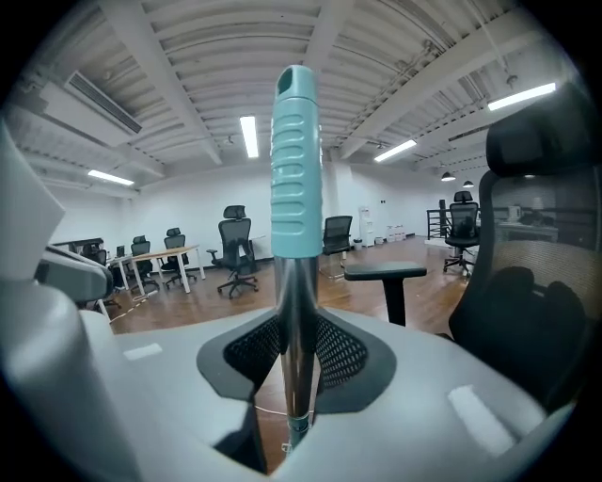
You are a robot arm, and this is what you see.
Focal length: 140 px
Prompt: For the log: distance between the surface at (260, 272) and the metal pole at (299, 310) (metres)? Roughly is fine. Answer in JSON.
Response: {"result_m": 3.0}

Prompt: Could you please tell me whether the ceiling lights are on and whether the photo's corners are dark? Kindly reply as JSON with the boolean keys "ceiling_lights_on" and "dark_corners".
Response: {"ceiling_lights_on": true, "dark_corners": true}

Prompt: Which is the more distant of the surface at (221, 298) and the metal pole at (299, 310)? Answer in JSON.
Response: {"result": "surface at (221, 298)"}

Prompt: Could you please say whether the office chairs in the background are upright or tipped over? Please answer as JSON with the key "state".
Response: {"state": "upright"}

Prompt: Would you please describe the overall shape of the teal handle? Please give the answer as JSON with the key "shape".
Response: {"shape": "long rounded cylinder with ridges"}

